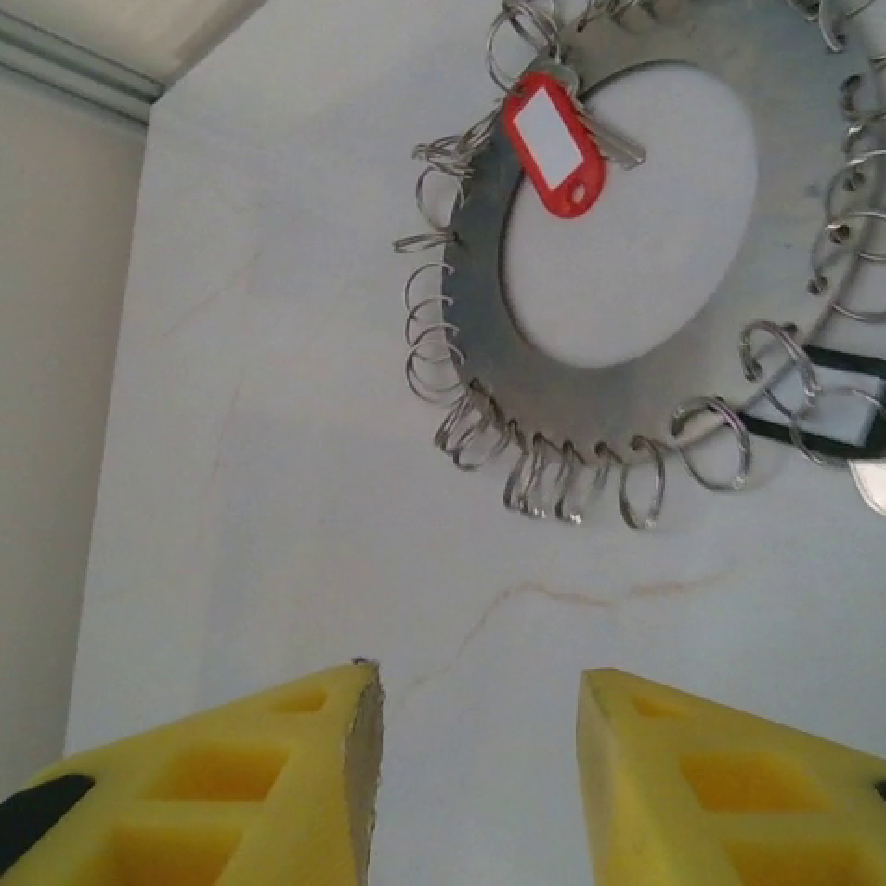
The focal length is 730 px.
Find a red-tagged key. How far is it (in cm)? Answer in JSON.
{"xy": [561, 160], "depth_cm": 21.8}
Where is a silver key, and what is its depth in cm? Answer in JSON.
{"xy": [628, 153], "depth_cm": 20.3}
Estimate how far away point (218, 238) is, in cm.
41.3
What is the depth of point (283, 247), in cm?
35.2
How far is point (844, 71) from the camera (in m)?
0.162
